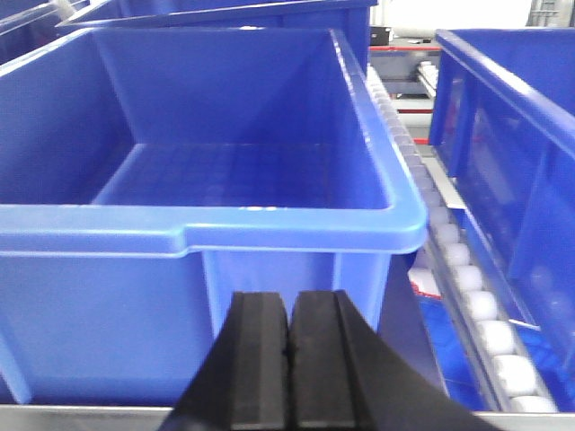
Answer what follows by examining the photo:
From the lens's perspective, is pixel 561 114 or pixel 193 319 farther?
pixel 561 114

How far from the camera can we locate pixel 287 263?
0.236 metres

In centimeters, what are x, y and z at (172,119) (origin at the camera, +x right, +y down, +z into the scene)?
(-17.2, -12.0, 66.2)

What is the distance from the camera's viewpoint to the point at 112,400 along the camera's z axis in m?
0.298

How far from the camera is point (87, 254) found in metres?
0.213

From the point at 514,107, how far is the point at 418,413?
384mm

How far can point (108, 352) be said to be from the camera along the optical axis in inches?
10.76

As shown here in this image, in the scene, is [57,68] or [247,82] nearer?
[57,68]

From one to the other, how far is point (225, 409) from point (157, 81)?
62.2 centimetres

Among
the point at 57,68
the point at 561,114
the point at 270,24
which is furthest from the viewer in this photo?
the point at 270,24

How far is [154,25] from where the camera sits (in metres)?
0.648

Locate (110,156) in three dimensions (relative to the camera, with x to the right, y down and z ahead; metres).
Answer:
(-0.254, -0.062, 0.636)

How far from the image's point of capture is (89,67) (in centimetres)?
58.7

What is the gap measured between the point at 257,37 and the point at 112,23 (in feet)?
0.705

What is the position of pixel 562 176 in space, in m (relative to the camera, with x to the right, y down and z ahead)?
(0.207, -0.018, 0.336)

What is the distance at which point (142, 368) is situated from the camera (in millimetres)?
281

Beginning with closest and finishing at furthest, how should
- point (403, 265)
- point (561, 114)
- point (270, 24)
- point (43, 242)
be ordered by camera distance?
1. point (43, 242)
2. point (561, 114)
3. point (403, 265)
4. point (270, 24)

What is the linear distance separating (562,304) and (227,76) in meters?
0.485

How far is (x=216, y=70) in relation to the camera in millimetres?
625

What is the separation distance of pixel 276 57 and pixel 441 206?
300 millimetres

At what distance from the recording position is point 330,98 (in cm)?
54.7

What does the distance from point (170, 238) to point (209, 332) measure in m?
0.083

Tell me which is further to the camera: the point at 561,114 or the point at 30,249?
the point at 561,114
